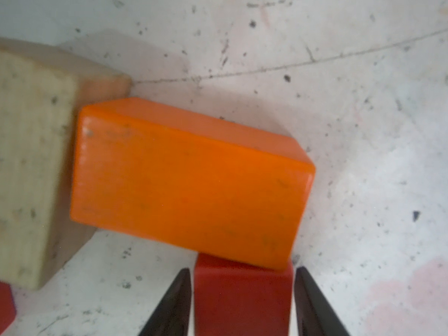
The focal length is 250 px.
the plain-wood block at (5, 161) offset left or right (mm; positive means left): 59
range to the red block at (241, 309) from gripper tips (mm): 24
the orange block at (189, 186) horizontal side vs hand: left
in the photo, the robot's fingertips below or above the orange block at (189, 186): below
